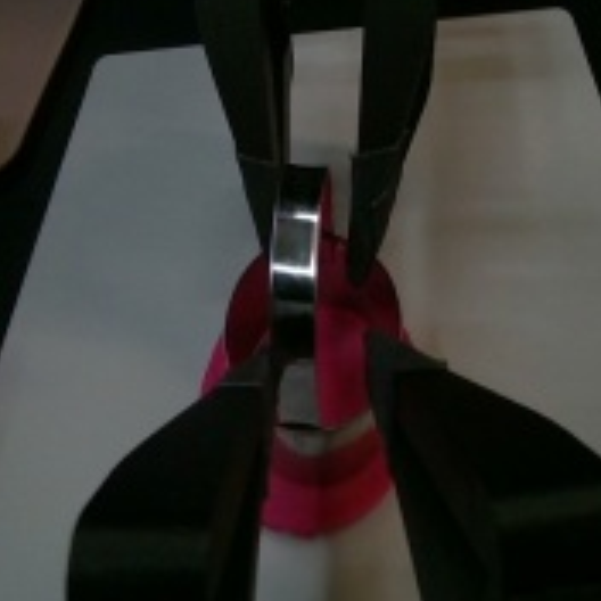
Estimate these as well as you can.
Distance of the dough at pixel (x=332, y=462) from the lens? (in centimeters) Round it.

17

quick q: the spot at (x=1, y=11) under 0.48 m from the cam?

Yes

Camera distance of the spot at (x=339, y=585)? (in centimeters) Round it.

17

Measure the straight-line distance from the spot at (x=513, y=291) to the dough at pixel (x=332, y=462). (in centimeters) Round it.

10

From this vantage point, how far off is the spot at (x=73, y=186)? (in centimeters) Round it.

27

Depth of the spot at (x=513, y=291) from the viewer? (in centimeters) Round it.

21

